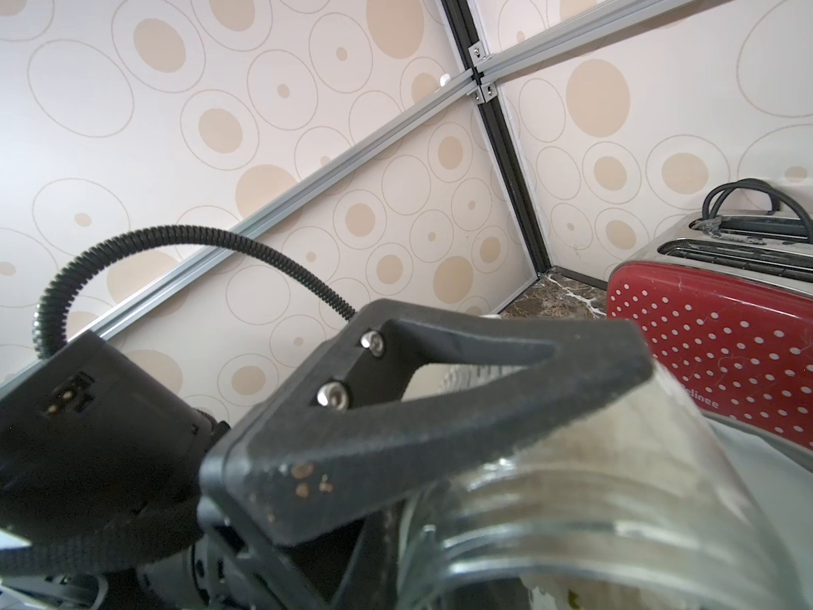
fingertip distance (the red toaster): 0.380 m
